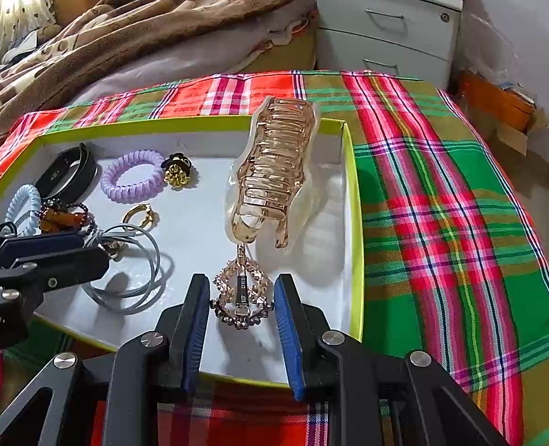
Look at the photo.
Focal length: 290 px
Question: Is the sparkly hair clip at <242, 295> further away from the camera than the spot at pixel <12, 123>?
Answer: no

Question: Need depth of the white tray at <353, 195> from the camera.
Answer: 0.138m

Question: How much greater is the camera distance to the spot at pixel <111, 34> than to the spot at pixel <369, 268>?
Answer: 0.278m

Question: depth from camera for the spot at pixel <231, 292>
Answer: 0.125m

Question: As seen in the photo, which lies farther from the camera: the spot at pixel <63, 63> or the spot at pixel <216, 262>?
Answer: the spot at pixel <63, 63>

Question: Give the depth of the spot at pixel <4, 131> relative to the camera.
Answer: 0.328m

